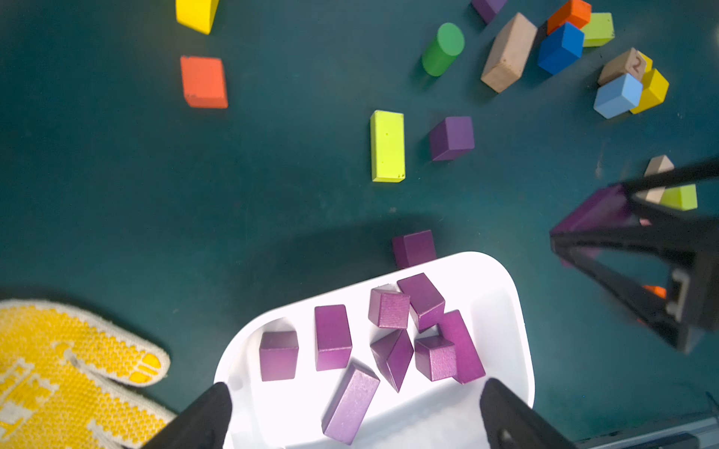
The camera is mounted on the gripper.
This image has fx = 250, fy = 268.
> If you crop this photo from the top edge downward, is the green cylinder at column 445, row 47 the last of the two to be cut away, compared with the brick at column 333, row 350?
No
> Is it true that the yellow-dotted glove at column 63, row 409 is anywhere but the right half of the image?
Yes
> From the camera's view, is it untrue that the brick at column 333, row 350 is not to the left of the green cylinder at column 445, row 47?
Yes
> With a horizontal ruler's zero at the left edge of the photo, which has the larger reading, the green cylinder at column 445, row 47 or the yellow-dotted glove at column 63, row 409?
The green cylinder
